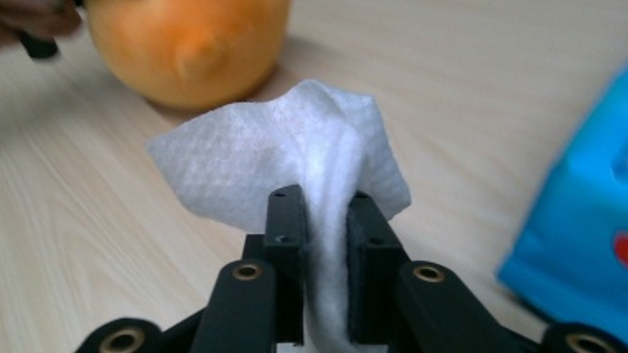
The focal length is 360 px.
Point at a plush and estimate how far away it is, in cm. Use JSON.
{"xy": [188, 43], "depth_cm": 21.1}
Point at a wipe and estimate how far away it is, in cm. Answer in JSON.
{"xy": [304, 139], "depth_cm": 10.6}
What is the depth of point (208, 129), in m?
0.111
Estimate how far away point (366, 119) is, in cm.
10.6
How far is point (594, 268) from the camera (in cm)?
11.0
